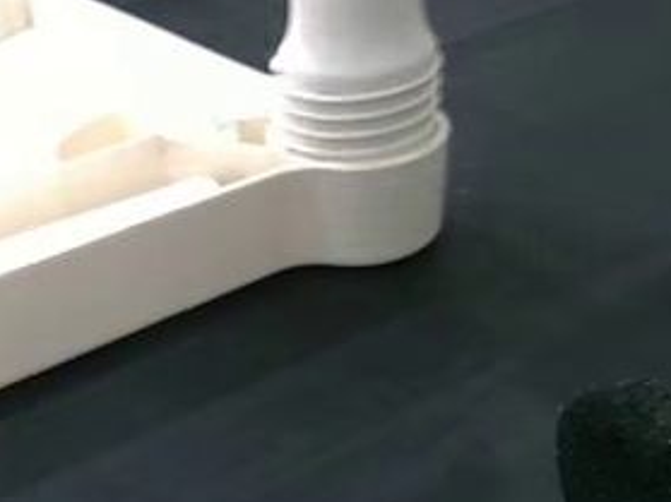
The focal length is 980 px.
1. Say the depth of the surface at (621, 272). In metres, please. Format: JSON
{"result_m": 0.290}
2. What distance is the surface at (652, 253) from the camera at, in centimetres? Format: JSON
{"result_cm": 29.7}
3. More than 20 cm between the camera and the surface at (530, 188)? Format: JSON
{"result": true}
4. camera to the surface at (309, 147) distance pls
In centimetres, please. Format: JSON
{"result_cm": 27.5}
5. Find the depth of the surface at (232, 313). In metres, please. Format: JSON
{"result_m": 0.279}
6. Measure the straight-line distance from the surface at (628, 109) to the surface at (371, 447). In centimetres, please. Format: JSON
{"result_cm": 20.8}
